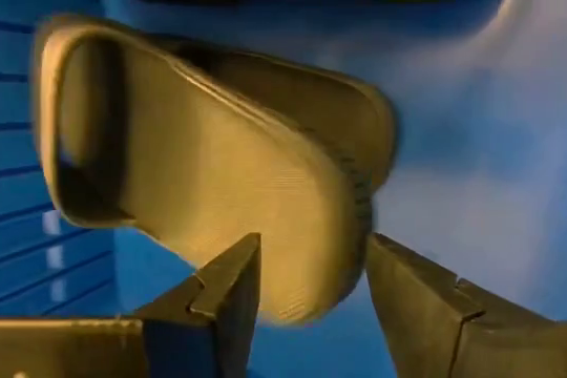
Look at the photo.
The blue bin near <496, 71> sits 0.141 metres from the gripper's fingertips.
